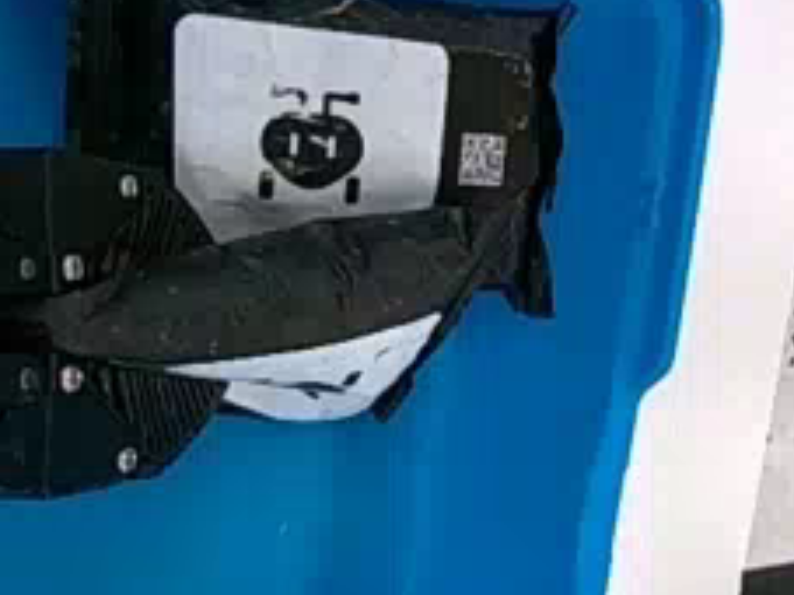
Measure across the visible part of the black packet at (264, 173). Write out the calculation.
Actual span ~ 12.5 cm
Edge pixels: (66, 136), (541, 225)
Span in the image = sqrt((541 - 66)**2 + (225 - 136)**2) = 483 px
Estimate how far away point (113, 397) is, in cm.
13.8
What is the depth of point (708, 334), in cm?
34.0
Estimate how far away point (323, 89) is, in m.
0.191
